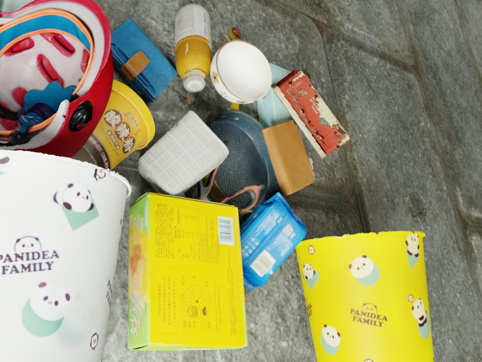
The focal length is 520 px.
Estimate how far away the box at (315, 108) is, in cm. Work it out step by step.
Opposite edges: (285, 76), (336, 149)
Real size ≈ 17.3 cm
Size in pixels = √((336 - 285)² + (149 - 76)²) = 89 px
Distance = focal length · real size / size in pixels = 520 · 17.3 / 89 = 101.1 cm
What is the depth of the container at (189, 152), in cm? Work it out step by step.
Opposite edges: (153, 185), (211, 130)
Real size ≈ 12.6 cm
Size in pixels = √((211 - 153)² + (185 - 130)²) = 80 px
Distance = focal length · real size / size in pixels = 520 · 12.6 / 80 = 81.9 cm
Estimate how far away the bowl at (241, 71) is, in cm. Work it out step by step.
Opposite edges: (240, 39), (240, 104)
Real size ≈ 11.4 cm
Size in pixels = 104 - 39 = 65 px
Distance = focal length · real size / size in pixels = 520 · 11.4 / 65 = 91.2 cm
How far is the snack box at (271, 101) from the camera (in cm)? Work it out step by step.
Opposite edges: (271, 63), (273, 125)
Real size ≈ 13.0 cm
Size in pixels = √((273 - 271)² + (125 - 63)²) = 62 px
Distance = focal length · real size / size in pixels = 520 · 13.0 / 62 = 109.0 cm
